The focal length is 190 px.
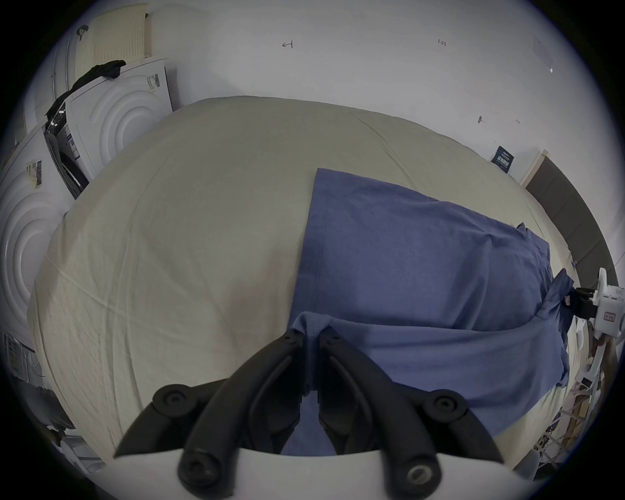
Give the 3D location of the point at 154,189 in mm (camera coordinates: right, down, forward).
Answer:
(-254, -98, 214)

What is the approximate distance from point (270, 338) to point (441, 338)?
0.15 metres

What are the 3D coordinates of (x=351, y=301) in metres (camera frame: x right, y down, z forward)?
(0.032, 0.042, 0.148)

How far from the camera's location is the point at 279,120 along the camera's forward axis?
38.0cm

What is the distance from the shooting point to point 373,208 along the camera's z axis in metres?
0.21

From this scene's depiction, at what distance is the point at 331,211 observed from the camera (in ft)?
0.66

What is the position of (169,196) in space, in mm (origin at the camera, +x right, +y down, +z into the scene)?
(-207, -79, 207)

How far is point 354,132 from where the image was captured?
374 mm

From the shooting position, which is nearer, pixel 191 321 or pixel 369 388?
pixel 369 388

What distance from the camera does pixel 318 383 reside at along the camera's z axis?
86 millimetres

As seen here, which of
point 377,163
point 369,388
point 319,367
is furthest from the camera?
point 377,163

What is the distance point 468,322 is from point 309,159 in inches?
12.07

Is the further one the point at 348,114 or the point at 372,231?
the point at 348,114

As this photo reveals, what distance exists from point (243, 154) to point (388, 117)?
60.5cm

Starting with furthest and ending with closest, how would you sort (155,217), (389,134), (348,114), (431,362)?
1. (348,114)
2. (389,134)
3. (155,217)
4. (431,362)

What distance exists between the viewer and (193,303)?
0.452 ft

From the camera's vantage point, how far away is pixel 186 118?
1.366 feet

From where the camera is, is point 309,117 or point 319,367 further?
point 309,117

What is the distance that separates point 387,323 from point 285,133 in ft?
1.24

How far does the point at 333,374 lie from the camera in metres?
0.07

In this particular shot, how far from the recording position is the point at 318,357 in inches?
3.53

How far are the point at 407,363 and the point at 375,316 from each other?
0.05 meters

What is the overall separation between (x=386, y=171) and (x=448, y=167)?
0.790 ft
